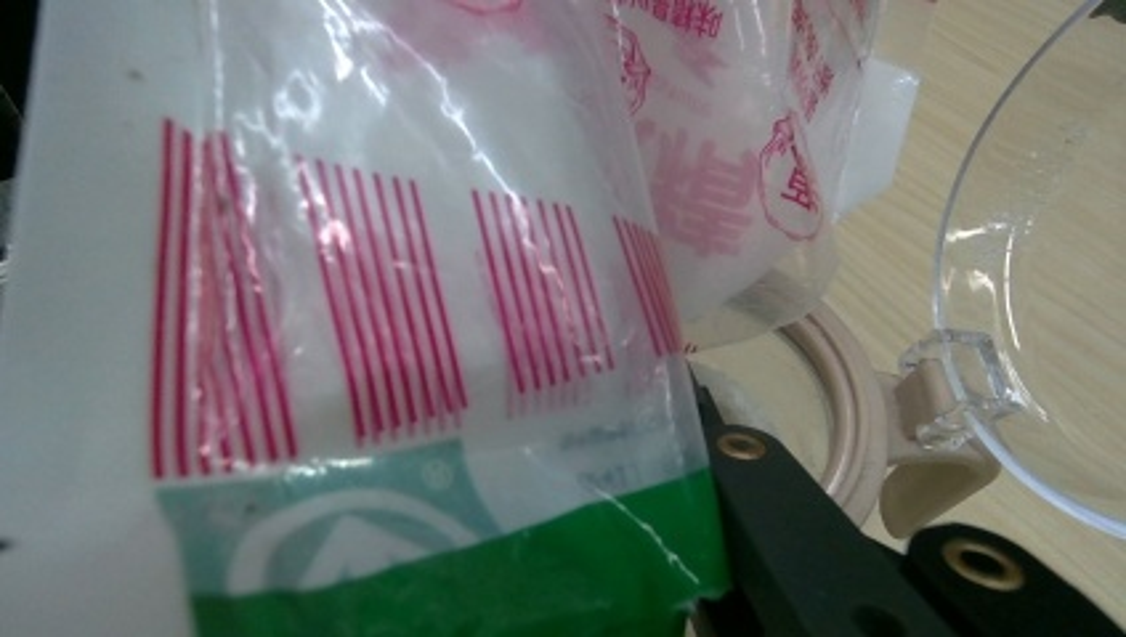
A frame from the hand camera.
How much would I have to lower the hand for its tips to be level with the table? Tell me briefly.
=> The drop is 4.1 inches.
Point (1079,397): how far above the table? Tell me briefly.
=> Its height is 0.0 inches.
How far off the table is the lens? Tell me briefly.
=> It's 7.9 inches up.
